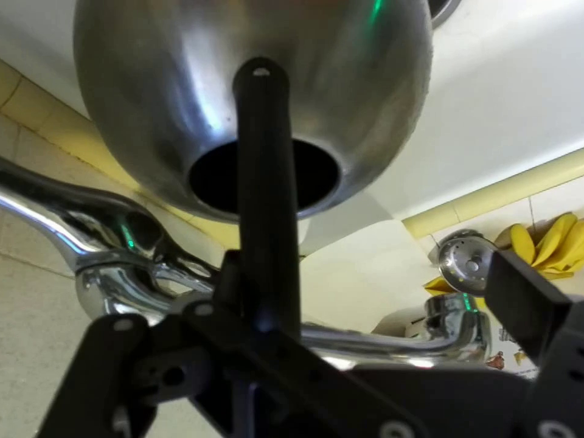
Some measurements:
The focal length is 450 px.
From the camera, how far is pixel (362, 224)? approximately 49.9 centimetres
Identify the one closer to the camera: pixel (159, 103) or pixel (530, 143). pixel (159, 103)
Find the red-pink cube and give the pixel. There isn't a red-pink cube in this view.
